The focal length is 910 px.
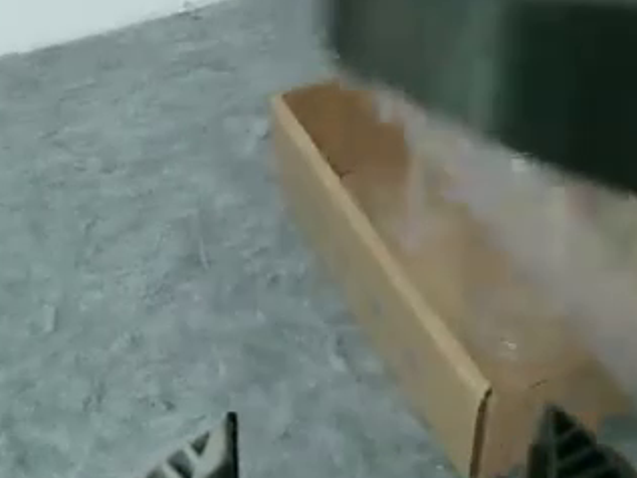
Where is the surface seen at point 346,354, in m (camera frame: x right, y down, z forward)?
(0.010, 0.040, 0.314)

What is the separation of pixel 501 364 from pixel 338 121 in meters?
0.11

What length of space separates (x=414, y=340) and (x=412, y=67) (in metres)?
0.17

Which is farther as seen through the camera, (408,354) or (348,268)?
(348,268)

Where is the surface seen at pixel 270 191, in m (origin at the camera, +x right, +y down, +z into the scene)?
(-0.020, -0.019, 0.376)

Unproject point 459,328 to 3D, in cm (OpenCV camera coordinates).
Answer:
(5.0, 3.2, 31.7)

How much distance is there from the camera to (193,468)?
0.364ft

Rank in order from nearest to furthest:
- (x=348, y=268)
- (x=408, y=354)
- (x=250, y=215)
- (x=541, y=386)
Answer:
1. (x=541, y=386)
2. (x=408, y=354)
3. (x=348, y=268)
4. (x=250, y=215)

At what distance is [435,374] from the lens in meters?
0.27

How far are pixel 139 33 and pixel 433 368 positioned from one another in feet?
0.90

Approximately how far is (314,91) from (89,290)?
11.3 cm

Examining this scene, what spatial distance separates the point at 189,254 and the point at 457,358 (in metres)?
0.14

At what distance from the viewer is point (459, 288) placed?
0.33m

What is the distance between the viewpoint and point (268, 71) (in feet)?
1.42

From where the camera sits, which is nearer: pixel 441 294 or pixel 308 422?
pixel 308 422

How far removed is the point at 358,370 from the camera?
30.9 cm

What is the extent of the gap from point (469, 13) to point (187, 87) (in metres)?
0.34

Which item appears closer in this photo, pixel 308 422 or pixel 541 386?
pixel 541 386

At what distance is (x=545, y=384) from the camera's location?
24.6 cm

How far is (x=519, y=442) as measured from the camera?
0.27 m

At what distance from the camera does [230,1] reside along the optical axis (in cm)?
47.7

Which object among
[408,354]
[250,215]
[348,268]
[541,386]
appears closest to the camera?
[541,386]

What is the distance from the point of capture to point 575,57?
89mm
